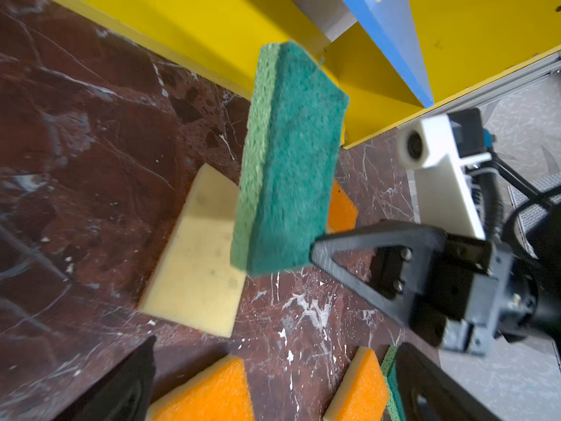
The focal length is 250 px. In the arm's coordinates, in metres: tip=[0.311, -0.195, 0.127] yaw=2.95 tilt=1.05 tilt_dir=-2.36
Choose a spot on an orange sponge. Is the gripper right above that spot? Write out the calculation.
Orange sponge: pixel (207, 407)
Where the gripper would land: (152, 337)
Offset right in the picture ≈ 0.037 m
Offset up in the picture ≈ -0.045 m
Picture right, in the arm's axes = (cos(yaw), sin(yaw)) = (cos(2.95), sin(2.95)) = (-0.982, 0.190)
Picture up, in the arm's axes = (-sin(yaw), cos(yaw)) = (-0.190, -0.982)
Move = offset right × picture right + offset up × picture up = 0.037 × (-0.982, 0.190) + (-0.045) × (-0.190, -0.982) = (-0.028, 0.051) m
Goal = tip + move = (0.311, -0.195) + (-0.028, 0.051) = (0.283, -0.144) m
Distance to move = √((-0.028)² + 0.051²) = 0.058 m
Lined up (within 0.02 m)? 0.058 ≥ 0.02, so no
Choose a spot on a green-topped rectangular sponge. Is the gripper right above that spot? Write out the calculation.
Green-topped rectangular sponge: pixel (299, 104)
Where the gripper would land: (152, 337)
Offset right in the picture ≈ 0.020 m
Offset up in the picture ≈ 0.126 m
Picture right, in the arm's axes = (cos(yaw), sin(yaw)) = (cos(2.95), sin(2.95)) = (-0.982, 0.190)
Picture up, in the arm's axes = (-sin(yaw), cos(yaw)) = (-0.190, -0.982)
Move = offset right × picture right + offset up × picture up = 0.020 × (-0.982, 0.190) + 0.126 × (-0.190, -0.982) = (-0.044, -0.120) m
Goal = tip + move = (0.311, -0.195) + (-0.044, -0.120) = (0.267, -0.315) m
Distance to move = √((-0.044)² + (-0.120)²) = 0.128 m
Lined up (within 0.02 m)? 0.128 ≥ 0.02, so no
